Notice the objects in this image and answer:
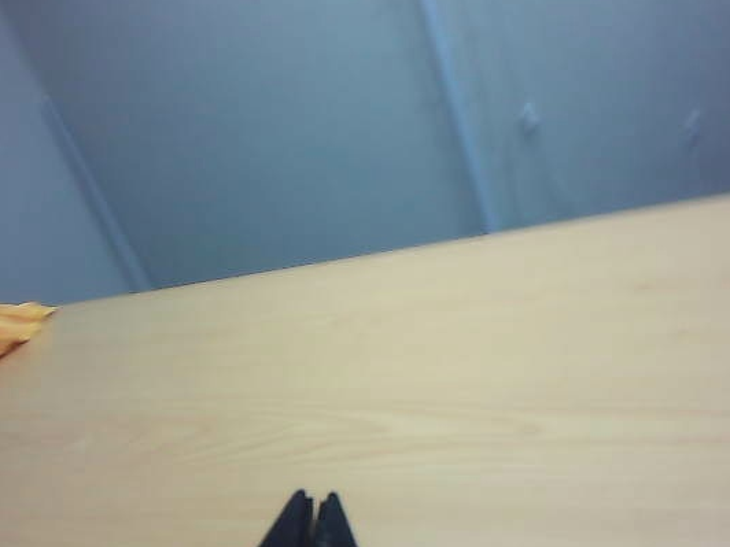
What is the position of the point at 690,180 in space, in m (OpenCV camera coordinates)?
(0.913, -0.261, 1.739)

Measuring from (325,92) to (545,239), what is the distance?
1.522 m

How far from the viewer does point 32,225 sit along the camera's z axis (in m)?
2.447

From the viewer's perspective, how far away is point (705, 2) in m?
1.548

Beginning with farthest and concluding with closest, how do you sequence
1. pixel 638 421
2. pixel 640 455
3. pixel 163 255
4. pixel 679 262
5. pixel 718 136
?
pixel 163 255 > pixel 718 136 > pixel 679 262 > pixel 638 421 > pixel 640 455

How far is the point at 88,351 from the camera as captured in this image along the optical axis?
2.819 feet

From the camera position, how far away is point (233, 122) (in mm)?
2262

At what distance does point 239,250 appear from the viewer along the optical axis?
253.5 cm

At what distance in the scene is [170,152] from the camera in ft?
7.978

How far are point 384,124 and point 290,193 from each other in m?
0.478

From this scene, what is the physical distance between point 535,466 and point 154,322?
2.127 feet

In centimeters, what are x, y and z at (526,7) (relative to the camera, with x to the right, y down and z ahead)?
(44.4, -73.4, 172.2)

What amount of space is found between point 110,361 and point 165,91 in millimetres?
1756

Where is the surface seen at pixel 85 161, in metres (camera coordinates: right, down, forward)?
(-1.156, -0.466, 2.627)

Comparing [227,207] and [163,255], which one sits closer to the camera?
[227,207]

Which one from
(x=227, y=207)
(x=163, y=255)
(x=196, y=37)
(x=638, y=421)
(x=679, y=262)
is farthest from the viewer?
(x=163, y=255)

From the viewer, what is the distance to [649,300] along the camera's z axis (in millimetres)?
501

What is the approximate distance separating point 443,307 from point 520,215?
1458 mm

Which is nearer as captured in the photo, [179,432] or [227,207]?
[179,432]

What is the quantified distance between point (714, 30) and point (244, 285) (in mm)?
1395

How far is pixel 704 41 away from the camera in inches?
62.37

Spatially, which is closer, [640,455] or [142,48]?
[640,455]

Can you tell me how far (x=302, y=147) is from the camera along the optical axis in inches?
86.54
